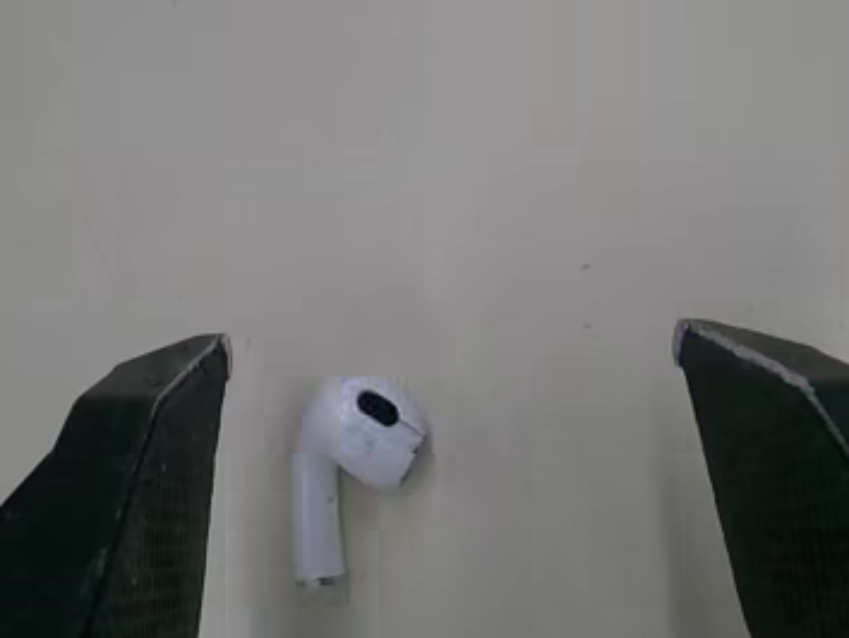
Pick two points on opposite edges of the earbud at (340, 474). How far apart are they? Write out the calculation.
True span: about 2.9 cm
Edges: (295, 566), (386, 384)
Span in the image = sqrt((386 - 295)^2 + (566 - 384)^2) = 203 px
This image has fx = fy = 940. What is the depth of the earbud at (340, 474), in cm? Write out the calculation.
Distance from the camera = focal length * true span / span in the image = 940 * 2.9 / 203 = 13.4 cm
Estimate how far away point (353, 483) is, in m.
0.14
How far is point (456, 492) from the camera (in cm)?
13.4
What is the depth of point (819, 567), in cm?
7.2
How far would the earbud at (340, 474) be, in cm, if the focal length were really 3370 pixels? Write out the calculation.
Distance from the camera = focal length * true span / span in the image = 3370 * 2.9 / 203 = 48.1 cm
